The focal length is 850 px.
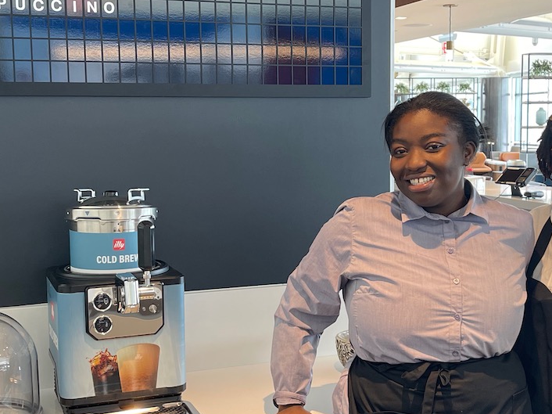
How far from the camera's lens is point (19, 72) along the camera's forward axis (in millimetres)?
2270

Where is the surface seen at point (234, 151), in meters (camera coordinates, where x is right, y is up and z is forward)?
(-0.12, 0.16, 2.50)

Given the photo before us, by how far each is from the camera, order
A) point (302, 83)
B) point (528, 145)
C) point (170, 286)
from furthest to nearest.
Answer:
1. point (528, 145)
2. point (302, 83)
3. point (170, 286)

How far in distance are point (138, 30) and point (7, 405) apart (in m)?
1.05

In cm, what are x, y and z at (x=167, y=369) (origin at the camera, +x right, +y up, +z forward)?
(-26, -39, 206)

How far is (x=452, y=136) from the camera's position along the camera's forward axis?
1711mm

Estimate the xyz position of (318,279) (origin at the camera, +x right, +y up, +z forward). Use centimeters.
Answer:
(9, -16, 182)

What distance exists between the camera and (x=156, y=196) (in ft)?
8.00

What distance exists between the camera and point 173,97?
2.42 metres

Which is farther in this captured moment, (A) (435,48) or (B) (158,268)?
(A) (435,48)

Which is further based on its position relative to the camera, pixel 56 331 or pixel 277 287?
pixel 277 287

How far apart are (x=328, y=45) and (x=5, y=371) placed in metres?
1.30

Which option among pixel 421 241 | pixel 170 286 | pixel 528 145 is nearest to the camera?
pixel 421 241

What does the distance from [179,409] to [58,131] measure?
2.72 ft

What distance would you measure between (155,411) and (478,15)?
7.53 m

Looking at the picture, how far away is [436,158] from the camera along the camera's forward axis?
1691mm

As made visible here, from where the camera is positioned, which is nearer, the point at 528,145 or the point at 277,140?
the point at 277,140

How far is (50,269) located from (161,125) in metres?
0.50

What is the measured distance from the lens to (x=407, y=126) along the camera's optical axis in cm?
172

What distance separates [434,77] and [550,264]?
17303mm

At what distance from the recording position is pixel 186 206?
8.11ft

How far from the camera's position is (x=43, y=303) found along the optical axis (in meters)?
2.35

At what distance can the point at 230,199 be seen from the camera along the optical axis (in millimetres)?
2512
